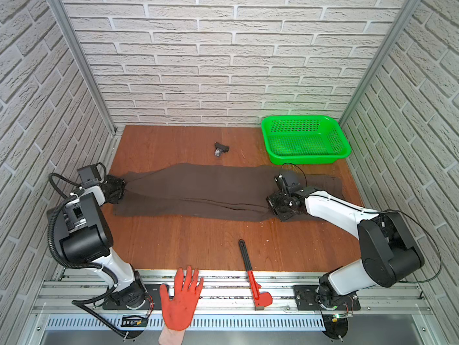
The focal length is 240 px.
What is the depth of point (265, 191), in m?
0.98
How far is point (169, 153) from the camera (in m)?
1.14
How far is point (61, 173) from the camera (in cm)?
86.5
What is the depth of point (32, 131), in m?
0.71
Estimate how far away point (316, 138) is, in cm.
121.9
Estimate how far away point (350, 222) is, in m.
0.53
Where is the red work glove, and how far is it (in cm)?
(182, 307), 71.8 cm
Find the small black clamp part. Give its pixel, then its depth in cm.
(219, 148), 113.9 cm
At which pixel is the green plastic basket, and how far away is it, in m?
(315, 139), 1.219 m
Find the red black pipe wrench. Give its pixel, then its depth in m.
(261, 299), 0.743 m
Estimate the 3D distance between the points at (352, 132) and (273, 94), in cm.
44.8
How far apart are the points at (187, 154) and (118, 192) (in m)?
0.38
